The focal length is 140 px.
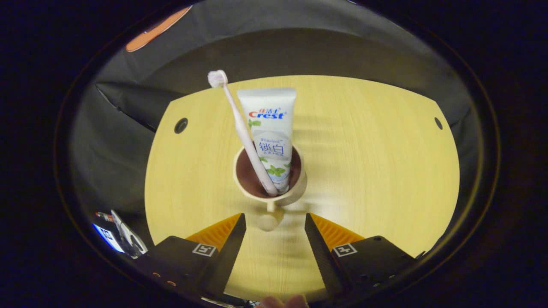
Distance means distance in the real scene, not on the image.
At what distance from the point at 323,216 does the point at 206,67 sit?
16.25 inches

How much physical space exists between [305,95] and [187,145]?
26.3 centimetres

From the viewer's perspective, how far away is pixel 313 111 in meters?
0.232

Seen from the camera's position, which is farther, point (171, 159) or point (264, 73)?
point (264, 73)

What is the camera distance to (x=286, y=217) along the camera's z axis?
181 mm

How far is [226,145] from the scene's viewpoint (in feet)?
0.753

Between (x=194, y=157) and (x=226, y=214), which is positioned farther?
(x=194, y=157)

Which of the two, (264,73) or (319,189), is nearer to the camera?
(319,189)

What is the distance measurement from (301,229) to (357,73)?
1.333 ft

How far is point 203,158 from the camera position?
22.6cm

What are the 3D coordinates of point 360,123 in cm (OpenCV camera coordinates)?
(15.9, -7.1, 21.2)

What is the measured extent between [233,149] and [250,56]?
0.755 feet

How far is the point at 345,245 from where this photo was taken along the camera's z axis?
64 mm

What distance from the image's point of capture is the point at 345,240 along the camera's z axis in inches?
3.02

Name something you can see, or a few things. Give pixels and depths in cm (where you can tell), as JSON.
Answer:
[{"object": "toothpaste", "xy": [270, 128]}, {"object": "wooden desk", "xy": [376, 162], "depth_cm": 18.7}, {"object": "toothbrush", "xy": [244, 128]}]

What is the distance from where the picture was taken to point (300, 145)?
21.4 centimetres

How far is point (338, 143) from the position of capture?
8.18 inches

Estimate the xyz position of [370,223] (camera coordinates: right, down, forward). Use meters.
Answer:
(0.153, 0.118, 0.156)
